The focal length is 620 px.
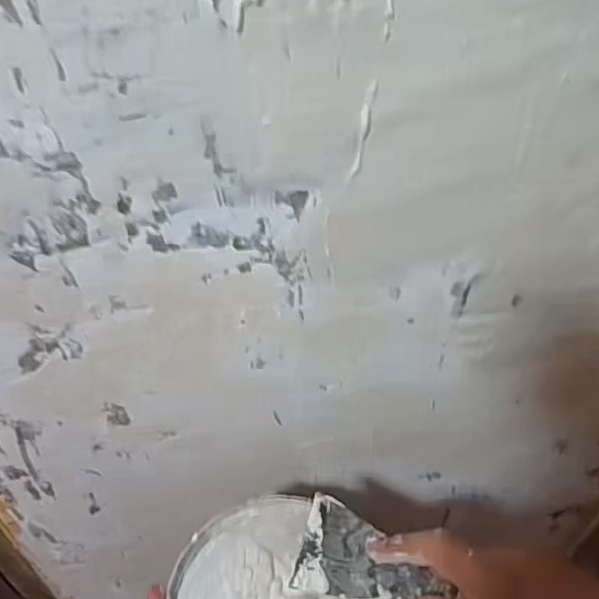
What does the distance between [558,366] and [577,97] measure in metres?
0.204

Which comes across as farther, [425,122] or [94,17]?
[425,122]

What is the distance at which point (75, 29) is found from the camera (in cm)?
25.4

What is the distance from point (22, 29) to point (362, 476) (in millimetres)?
399

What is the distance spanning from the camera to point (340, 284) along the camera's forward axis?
364mm

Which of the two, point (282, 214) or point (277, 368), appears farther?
point (277, 368)

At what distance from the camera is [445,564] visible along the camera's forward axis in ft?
1.061

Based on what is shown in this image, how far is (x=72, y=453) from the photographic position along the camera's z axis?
1.405ft

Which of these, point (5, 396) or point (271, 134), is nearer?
point (271, 134)

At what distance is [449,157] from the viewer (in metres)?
0.320

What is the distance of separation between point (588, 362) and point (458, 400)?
0.299 ft

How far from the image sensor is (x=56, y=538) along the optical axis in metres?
0.506

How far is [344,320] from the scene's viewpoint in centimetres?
38.3

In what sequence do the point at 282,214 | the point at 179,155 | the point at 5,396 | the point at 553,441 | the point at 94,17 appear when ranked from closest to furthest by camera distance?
the point at 94,17
the point at 179,155
the point at 282,214
the point at 5,396
the point at 553,441

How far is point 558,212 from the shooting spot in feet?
1.171

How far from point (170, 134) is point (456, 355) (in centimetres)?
23.7

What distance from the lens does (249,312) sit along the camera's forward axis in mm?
368

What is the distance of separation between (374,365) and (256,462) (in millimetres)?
134

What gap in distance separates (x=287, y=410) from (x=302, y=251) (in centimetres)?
13.8

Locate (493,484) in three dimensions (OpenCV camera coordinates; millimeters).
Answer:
(176, 172, 560)

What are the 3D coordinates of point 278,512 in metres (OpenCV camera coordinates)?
(-0.014, 0.146, 0.403)

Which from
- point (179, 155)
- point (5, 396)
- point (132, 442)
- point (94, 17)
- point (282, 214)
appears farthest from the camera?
point (132, 442)

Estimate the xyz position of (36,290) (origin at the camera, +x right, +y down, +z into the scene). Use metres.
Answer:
(-0.141, -0.003, 0.329)
